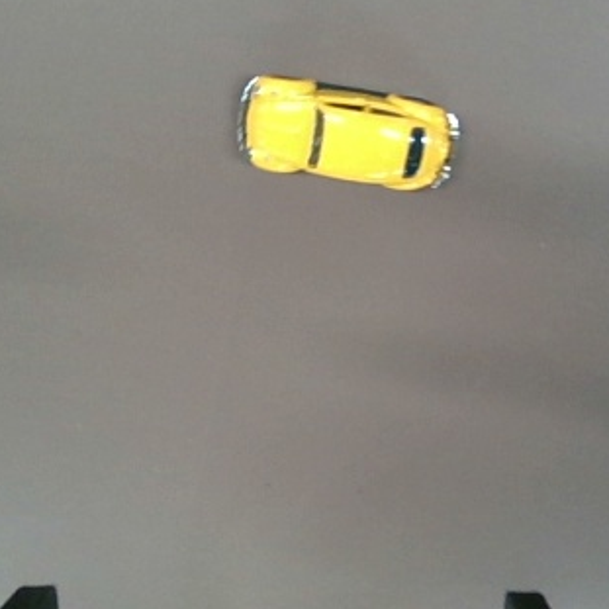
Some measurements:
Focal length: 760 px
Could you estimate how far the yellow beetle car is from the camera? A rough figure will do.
38 centimeters.
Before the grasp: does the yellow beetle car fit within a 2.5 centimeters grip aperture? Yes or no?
No.
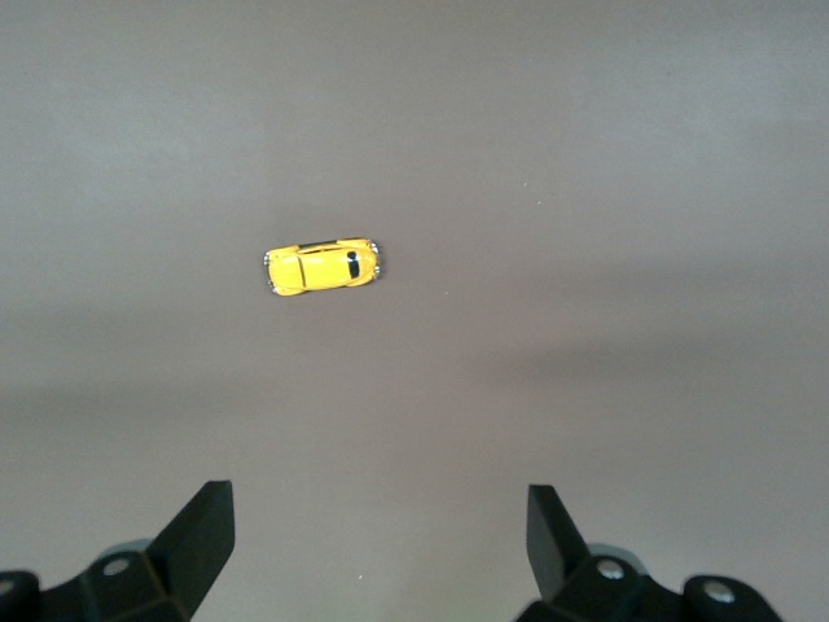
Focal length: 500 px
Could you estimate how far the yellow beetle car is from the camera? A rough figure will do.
48 centimeters.
